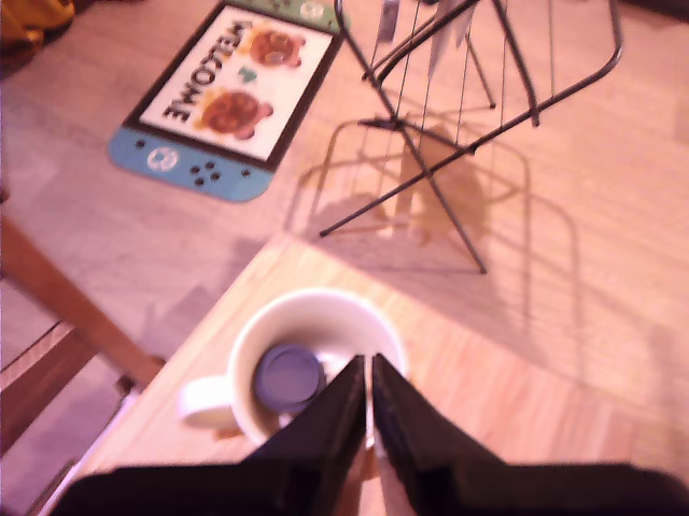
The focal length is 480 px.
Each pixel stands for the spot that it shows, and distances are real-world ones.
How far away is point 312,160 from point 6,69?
92.7 centimetres

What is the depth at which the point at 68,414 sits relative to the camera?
3.214ft

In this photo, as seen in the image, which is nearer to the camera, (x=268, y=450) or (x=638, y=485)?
(x=638, y=485)

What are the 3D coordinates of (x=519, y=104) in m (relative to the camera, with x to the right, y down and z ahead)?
(0.530, -0.487, 1.507)

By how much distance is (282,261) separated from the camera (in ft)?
1.12

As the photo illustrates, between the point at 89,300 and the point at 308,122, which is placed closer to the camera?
the point at 89,300

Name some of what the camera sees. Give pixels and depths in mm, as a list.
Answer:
- cup (342,309): 247 mm

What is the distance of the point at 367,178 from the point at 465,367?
1040 millimetres

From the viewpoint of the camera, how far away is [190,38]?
1.52m

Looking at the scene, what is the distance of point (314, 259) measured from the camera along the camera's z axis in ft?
1.13

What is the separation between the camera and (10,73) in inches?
54.50

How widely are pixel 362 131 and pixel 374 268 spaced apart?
0.45 meters

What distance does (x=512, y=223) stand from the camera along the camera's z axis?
127.7 centimetres

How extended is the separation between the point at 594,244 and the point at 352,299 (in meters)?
1.21

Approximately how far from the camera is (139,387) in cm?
56.2

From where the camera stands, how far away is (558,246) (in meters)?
1.25

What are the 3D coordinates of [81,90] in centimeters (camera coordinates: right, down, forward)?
(-74.9, -48.3, 137.3)

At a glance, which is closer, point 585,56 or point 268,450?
point 268,450
